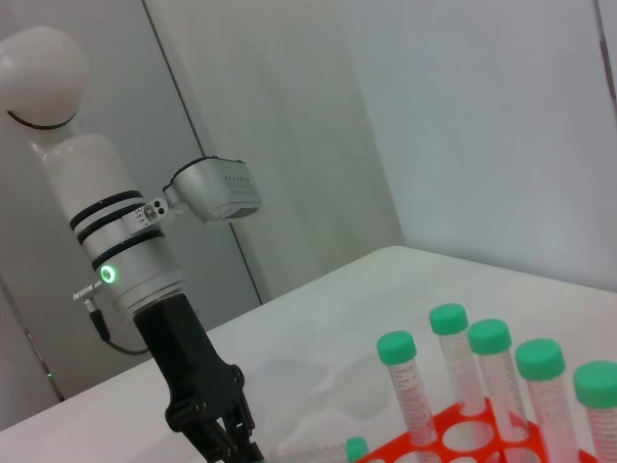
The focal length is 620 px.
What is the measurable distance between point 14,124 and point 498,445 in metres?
0.379

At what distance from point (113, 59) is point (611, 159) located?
1.342 meters

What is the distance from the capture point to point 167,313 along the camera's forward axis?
0.437m

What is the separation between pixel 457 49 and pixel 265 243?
3.391ft

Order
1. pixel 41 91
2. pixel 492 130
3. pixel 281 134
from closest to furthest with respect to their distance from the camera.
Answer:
pixel 41 91, pixel 492 130, pixel 281 134

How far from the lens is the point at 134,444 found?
23.66 inches

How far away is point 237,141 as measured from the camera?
1473 mm

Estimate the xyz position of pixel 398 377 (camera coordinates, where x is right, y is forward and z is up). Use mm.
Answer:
(49, 338, -80)

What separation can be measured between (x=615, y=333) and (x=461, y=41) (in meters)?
0.308

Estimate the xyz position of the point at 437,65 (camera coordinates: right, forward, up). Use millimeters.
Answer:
(138, 667, 179)

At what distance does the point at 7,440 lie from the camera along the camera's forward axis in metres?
0.694

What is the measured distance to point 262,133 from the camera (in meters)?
1.319

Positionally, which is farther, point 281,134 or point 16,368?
point 16,368

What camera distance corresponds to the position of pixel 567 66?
519mm

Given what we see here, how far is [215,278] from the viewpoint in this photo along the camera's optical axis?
1763mm

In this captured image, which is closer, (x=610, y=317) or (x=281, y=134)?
(x=610, y=317)

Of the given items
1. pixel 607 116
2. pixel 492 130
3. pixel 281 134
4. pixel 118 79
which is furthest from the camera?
pixel 118 79

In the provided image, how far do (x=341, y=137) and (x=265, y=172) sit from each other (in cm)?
40.0

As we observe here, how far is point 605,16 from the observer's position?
46.5cm

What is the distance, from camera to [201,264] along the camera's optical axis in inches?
68.56

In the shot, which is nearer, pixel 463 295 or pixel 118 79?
pixel 463 295

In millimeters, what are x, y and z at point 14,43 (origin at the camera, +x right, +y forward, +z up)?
(-193, 413, 123)

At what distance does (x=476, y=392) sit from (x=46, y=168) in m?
0.332
